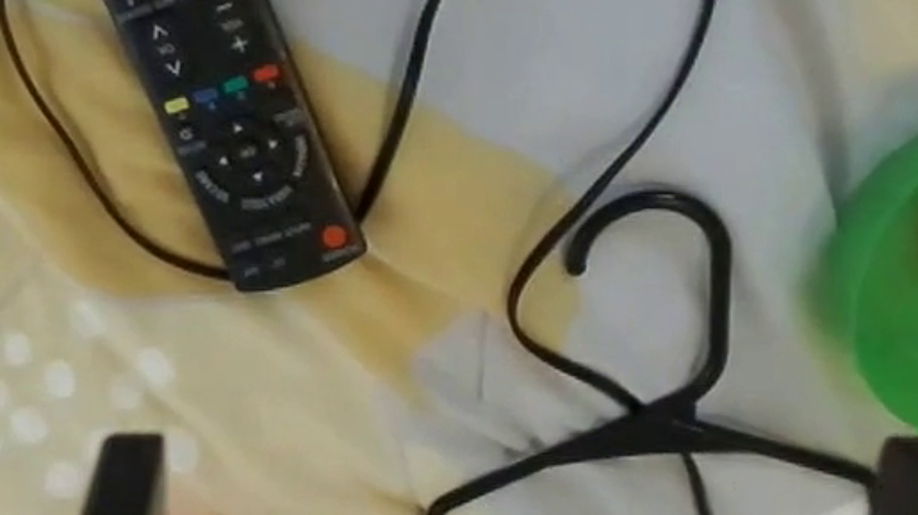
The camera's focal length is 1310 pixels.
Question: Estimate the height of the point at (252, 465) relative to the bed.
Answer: Approx. 0.0 cm

